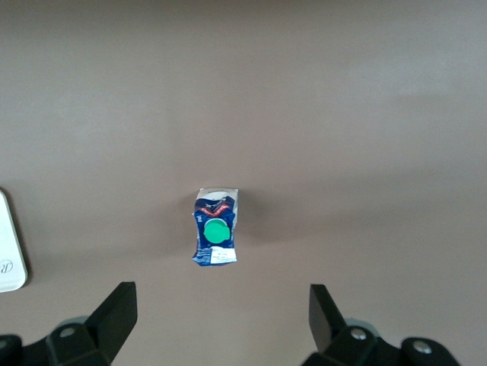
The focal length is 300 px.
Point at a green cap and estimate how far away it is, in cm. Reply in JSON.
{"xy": [217, 232], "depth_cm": 40.5}
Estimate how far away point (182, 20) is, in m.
0.540
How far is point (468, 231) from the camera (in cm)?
61.9
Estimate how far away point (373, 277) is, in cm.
63.0
